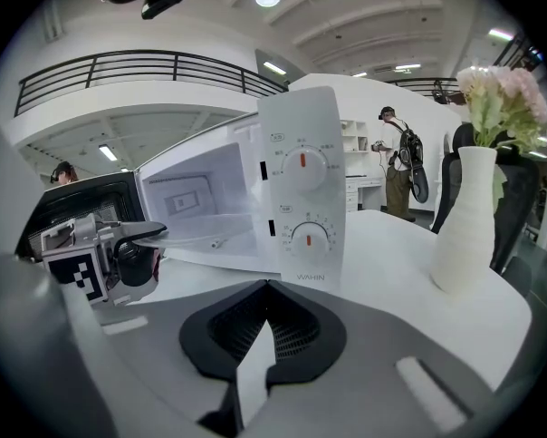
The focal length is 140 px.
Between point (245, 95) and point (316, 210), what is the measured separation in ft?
10.942

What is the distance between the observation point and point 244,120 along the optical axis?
5.80 inches

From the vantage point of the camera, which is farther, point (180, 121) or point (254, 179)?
point (180, 121)

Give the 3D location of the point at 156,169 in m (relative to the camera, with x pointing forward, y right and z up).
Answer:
(0.211, -0.230, 0.098)

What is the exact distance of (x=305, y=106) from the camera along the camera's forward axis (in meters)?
0.103

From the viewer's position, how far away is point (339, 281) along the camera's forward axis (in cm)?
16.2

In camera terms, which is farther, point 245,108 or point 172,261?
point 245,108

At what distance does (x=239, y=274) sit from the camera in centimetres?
26.5

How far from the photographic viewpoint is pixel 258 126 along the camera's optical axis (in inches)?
5.81

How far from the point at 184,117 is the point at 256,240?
3.345m

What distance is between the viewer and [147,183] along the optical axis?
25.1cm

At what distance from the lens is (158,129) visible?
7.056 feet

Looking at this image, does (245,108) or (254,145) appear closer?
(254,145)

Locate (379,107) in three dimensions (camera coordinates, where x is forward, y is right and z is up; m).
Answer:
(1.877, 2.151, 2.234)

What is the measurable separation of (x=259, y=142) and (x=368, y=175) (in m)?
3.065

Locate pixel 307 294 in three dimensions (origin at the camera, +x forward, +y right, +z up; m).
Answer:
(0.083, 0.023, -0.050)

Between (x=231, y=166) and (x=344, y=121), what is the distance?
2.906 metres

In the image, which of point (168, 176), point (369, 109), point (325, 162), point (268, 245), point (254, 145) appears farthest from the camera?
point (369, 109)

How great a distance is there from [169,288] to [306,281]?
0.283 m

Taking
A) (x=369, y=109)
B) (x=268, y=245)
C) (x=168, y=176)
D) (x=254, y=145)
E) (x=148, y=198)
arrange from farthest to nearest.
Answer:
(x=369, y=109)
(x=168, y=176)
(x=148, y=198)
(x=268, y=245)
(x=254, y=145)

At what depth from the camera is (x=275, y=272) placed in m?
0.218

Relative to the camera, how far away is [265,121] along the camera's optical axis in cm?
11.7

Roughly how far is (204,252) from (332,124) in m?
0.294
